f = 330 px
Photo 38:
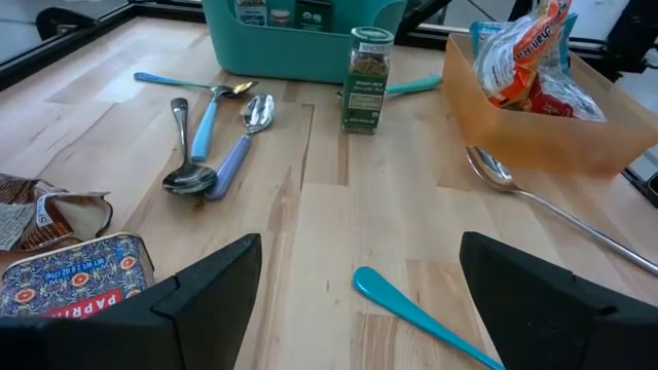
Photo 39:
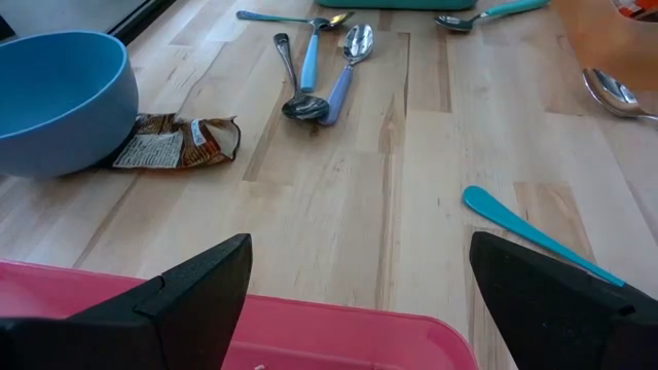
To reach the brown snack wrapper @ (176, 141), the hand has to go left.
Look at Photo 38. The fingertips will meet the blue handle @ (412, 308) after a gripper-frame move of 4.4 cm to the right, 9.8 cm down and 8.9 cm forward.
